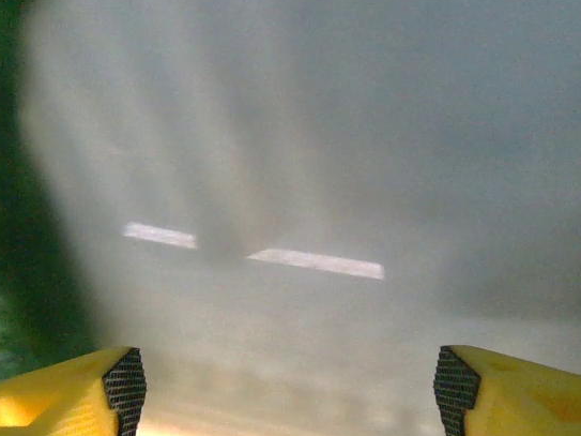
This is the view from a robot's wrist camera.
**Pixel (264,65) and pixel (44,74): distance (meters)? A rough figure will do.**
Approximately 0.05 m.

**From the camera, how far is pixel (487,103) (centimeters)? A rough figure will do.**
It's 8 cm away.

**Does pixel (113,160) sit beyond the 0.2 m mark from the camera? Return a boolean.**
false

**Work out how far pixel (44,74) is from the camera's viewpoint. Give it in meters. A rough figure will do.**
Close to 0.09 m.

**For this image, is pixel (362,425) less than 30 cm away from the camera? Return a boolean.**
true

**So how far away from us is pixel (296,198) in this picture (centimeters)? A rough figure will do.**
Somewhere near 10 cm.

